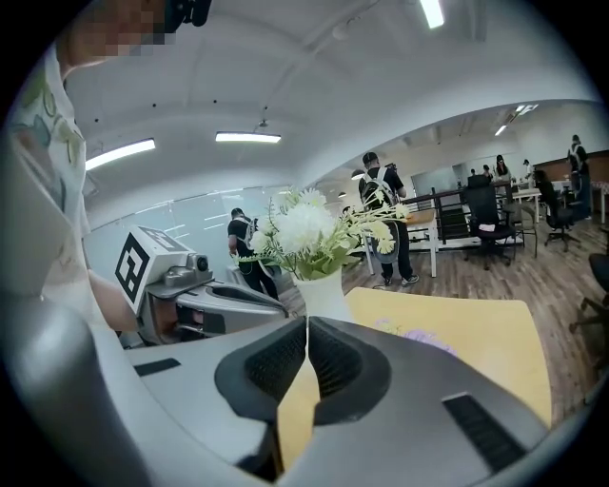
hey which is further back, point (335, 160) or point (431, 272)
Answer:
point (335, 160)
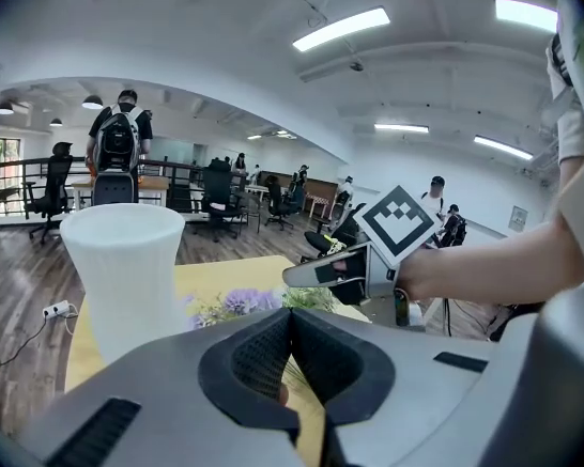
hey which is further back, point (434, 182) or point (418, 108)
Answer:
point (418, 108)
